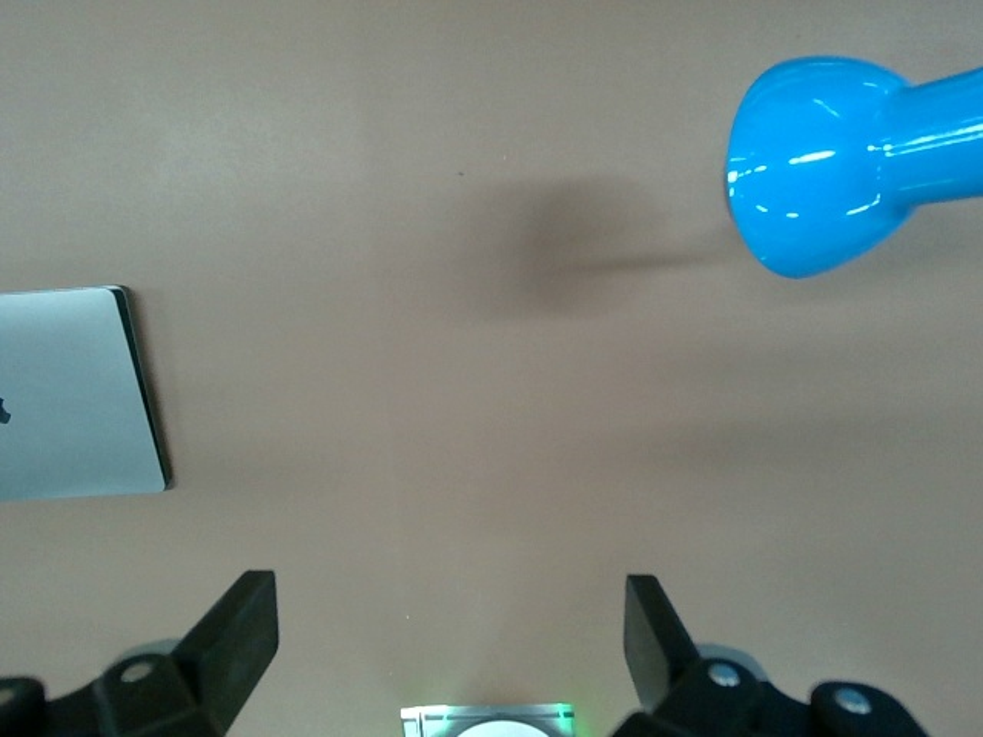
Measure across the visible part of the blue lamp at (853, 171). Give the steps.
True span ≈ 9.6 cm
Edge pixels: (853, 60), (853, 257)
Apparent span = 257 - 60 = 197 px
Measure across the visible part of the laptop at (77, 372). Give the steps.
True span ≈ 21.2 cm
Edge pixels: (73, 289), (85, 495)
Apparent span = √((85 - 73)² + (495 - 289)²) = 206 px
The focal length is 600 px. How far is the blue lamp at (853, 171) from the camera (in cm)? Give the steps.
Depth = focal length × true span / apparent span = 600 × 9.6 / 197 = 29.2 cm
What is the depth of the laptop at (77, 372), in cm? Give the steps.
Depth = focal length × true span / apparent span = 600 × 21.2 / 206 = 61.7 cm
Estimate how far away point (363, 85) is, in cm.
52.0
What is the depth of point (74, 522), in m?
0.626
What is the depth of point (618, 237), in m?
0.550
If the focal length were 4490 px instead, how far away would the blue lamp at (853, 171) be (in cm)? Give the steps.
Depth = focal length × true span / apparent span = 4490 × 9.6 / 197 = 218.8 cm
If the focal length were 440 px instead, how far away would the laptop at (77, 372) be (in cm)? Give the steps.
Depth = focal length × true span / apparent span = 440 × 21.2 / 206 = 45.3 cm
